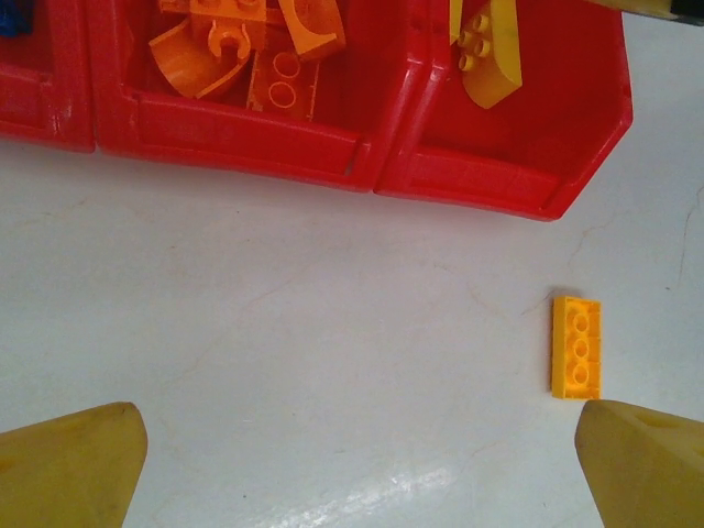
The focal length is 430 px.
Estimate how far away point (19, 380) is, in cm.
17.6
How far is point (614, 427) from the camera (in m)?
0.081
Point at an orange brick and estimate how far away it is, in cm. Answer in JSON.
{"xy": [576, 347], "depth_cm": 28.1}
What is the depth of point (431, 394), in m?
0.244
